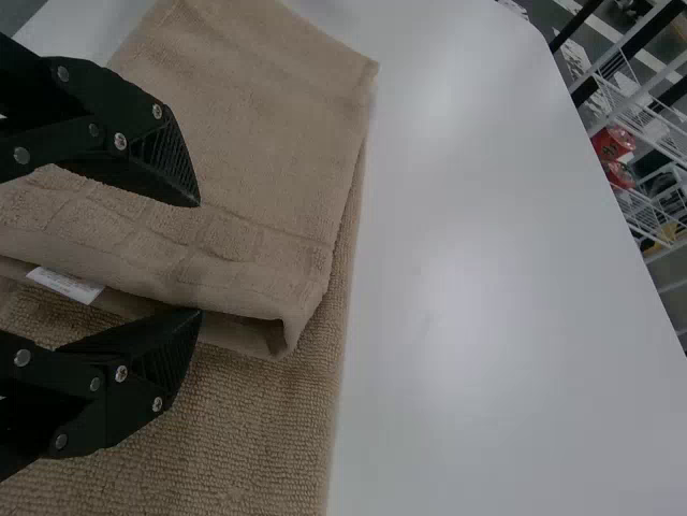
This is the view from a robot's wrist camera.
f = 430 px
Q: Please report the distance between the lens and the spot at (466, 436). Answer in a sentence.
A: It's 0.255 m away.
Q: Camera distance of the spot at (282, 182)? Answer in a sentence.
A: I'd estimate 0.280 m.
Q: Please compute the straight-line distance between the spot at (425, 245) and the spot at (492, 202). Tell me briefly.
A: Estimated: 0.113 m.
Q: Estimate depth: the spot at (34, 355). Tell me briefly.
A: Roughly 0.106 m from the viewpoint.
